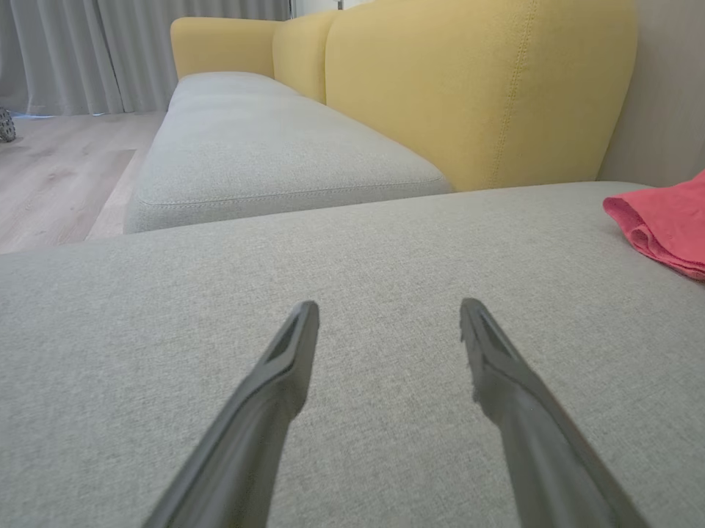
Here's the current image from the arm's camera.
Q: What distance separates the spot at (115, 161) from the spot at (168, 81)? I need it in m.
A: 1.618 metres.
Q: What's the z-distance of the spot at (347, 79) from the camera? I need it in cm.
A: 121.4 centimetres.
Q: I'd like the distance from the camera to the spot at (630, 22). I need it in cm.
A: 56.0 centimetres.
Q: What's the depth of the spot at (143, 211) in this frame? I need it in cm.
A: 53.8 centimetres.
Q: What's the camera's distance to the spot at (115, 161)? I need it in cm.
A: 183.7 centimetres.
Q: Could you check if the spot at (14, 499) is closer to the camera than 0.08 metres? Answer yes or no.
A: No.
